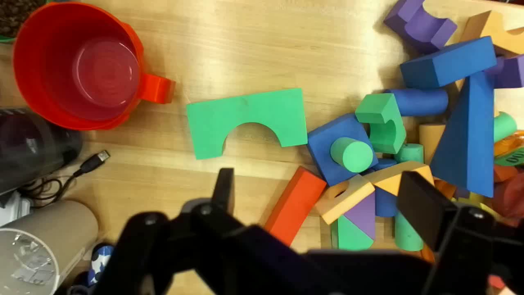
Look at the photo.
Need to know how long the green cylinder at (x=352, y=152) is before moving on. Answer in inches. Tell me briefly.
That's around 2.2 inches.

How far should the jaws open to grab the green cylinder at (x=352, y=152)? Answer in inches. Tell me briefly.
Best guess: 1.4 inches.

